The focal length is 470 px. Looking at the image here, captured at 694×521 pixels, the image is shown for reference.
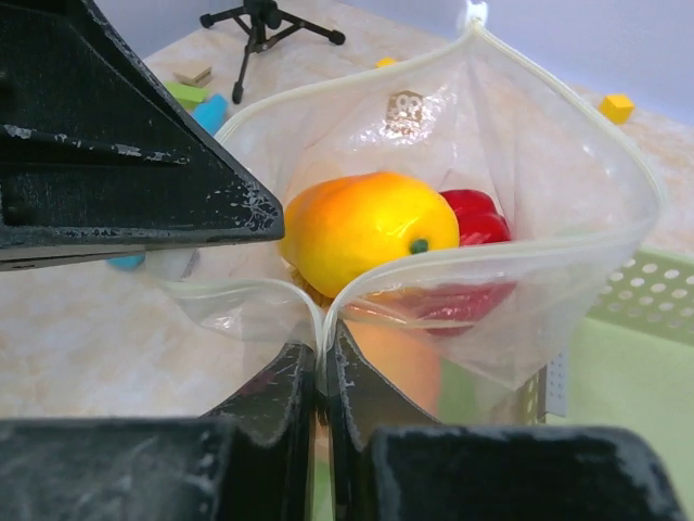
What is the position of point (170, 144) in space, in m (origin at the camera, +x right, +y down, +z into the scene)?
(-0.048, -0.031, 0.127)

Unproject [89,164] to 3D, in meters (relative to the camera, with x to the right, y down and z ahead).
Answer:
(-0.063, -0.023, 0.113)

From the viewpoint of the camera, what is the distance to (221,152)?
13.7 cm

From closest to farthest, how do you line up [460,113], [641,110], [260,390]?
[260,390] < [460,113] < [641,110]

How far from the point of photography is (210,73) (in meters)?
0.555

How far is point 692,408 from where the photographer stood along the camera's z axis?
1.129 feet

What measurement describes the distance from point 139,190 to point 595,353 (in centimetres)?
36.2

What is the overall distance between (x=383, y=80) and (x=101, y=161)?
11.4cm

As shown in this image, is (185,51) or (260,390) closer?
(260,390)

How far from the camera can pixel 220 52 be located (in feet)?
1.971

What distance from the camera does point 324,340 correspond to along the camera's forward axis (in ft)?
0.397

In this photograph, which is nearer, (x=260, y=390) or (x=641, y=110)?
(x=260, y=390)

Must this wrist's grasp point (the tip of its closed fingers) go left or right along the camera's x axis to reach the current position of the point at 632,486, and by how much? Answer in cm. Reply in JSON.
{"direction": "right", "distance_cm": 2.7}

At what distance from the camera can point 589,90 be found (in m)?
0.619

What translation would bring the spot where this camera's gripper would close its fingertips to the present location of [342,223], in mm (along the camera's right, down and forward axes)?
(6, -34, 9)

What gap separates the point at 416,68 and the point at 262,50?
48.5 cm

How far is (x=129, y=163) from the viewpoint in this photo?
11.8 cm

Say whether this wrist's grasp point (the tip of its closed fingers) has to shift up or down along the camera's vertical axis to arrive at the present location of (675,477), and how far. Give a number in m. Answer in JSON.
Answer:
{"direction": "down", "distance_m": 0.123}

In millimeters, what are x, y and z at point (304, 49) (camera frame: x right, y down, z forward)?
(-58, -282, 625)

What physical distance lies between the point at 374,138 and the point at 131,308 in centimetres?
26.3

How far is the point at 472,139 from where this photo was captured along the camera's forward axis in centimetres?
19.9

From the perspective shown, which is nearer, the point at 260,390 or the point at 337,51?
the point at 260,390

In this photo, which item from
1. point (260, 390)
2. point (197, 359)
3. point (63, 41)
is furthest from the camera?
point (197, 359)

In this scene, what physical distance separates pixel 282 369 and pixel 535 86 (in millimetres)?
149

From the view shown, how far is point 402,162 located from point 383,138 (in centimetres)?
1.3

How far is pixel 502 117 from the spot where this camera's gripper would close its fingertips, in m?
0.115

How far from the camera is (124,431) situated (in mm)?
33
